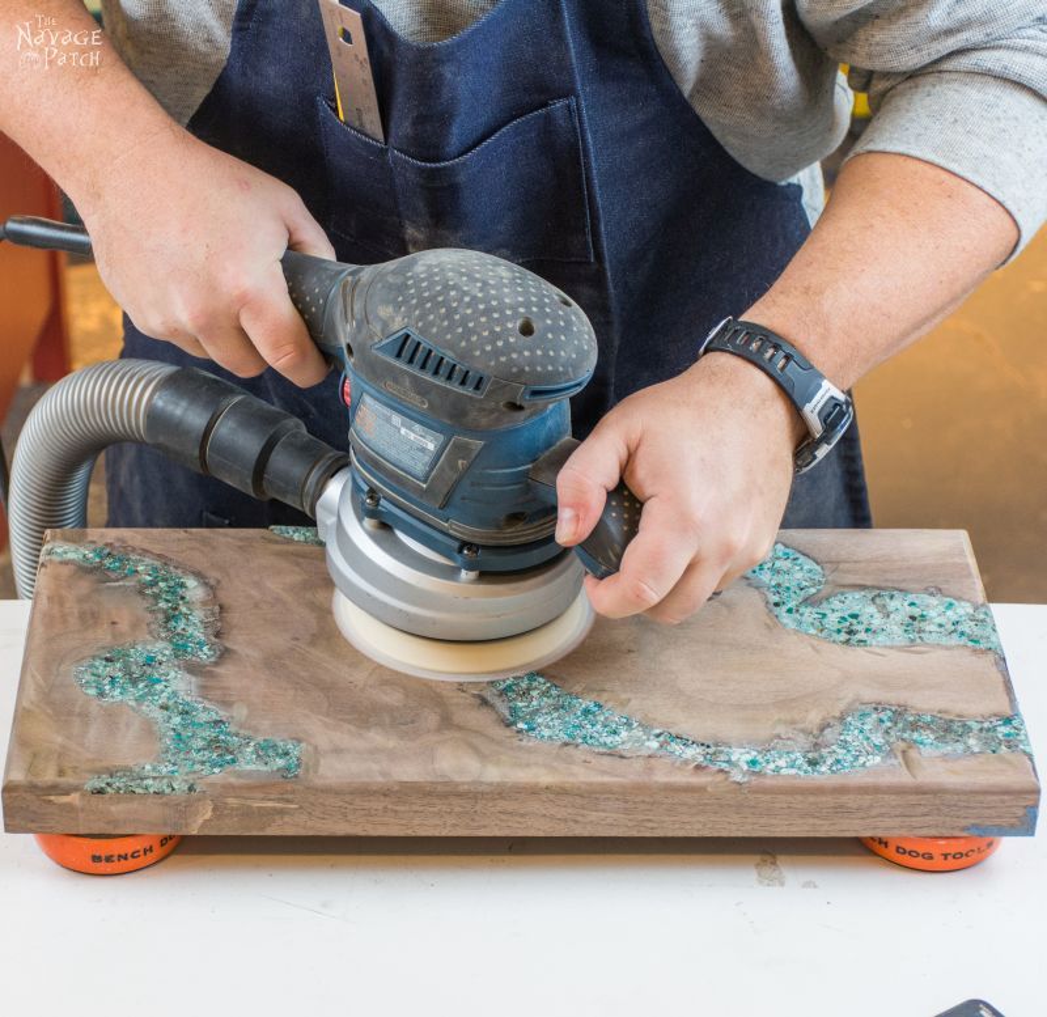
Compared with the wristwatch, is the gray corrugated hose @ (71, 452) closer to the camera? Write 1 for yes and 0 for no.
0

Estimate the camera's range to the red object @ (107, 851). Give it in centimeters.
110.6

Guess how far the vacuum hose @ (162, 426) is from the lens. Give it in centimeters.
126.0

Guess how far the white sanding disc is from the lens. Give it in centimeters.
117.3

